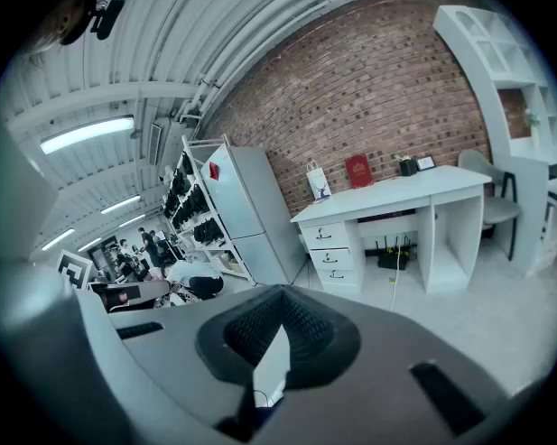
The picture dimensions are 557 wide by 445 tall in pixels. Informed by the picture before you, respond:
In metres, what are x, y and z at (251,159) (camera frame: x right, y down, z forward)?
(-0.261, -0.605, 1.226)

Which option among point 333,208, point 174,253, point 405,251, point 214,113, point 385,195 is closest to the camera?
point 385,195

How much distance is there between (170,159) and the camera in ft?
7.37

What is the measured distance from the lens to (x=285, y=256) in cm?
135.1

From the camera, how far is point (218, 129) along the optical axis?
1.74m

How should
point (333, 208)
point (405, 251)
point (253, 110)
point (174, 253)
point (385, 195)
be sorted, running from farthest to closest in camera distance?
1. point (174, 253)
2. point (253, 110)
3. point (405, 251)
4. point (333, 208)
5. point (385, 195)

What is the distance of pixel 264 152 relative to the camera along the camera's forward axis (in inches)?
58.51

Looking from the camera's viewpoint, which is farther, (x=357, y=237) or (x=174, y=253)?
(x=174, y=253)

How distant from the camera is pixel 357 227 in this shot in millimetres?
1070

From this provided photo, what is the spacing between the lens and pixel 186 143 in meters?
1.22

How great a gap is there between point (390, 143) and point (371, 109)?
0.31 meters

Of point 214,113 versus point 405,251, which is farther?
point 214,113

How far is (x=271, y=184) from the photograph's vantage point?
1.40 meters

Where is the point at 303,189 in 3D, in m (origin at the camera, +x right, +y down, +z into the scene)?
(0.269, -0.357, 1.415)

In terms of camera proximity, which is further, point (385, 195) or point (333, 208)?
point (333, 208)

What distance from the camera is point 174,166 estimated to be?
2.57 m

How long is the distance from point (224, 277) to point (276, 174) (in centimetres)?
180.4

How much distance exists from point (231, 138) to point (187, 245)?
83.37 inches

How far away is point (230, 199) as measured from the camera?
1200 millimetres

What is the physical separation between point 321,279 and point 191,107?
2.60 metres

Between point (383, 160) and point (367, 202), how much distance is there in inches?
23.39

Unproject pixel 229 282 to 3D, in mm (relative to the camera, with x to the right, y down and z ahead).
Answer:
(-737, 900, 1910)

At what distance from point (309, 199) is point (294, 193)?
17.9 centimetres
